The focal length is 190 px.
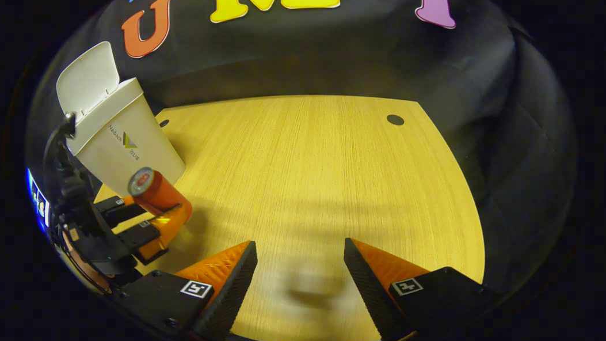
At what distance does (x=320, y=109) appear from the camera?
0.518m

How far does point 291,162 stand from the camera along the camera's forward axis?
0.394 metres

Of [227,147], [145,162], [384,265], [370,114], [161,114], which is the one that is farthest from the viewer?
[161,114]

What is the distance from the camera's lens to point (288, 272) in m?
0.252

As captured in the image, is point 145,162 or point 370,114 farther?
point 370,114

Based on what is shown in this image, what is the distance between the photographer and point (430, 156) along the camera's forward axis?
1.249 ft

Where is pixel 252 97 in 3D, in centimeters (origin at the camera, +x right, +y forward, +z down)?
(-17.4, 57.6, -28.5)

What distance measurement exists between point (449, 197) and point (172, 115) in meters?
0.956

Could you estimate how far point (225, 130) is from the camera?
0.483m

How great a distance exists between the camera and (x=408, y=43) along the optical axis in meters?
0.325

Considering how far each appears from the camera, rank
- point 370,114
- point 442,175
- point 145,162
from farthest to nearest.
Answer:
1. point 370,114
2. point 442,175
3. point 145,162

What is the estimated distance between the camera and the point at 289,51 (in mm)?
404

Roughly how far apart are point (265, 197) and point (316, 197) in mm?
98

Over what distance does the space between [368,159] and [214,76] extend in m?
0.543

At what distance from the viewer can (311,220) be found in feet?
1.015

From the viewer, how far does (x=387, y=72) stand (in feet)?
1.413

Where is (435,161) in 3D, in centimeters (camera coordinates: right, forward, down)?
(32.9, 36.8, -2.1)

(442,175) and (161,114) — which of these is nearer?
(442,175)

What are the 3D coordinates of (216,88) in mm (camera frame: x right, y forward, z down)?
(-299, 523, -317)

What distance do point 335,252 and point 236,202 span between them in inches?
8.30

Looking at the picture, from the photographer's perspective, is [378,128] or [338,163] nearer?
[338,163]

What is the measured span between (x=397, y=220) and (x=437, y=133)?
34.2cm

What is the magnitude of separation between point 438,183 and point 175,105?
3.053 ft
